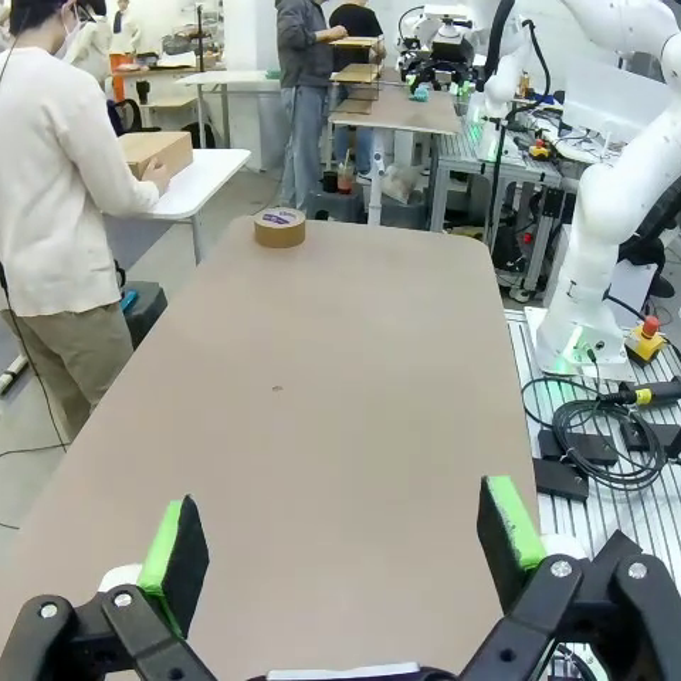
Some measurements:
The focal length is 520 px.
the box at (170, 148) depth estimate	1.4 m
the tape roll at (277, 226) grip opening	0.1 m
the tape roll at (277, 226) camera depth	1.0 m
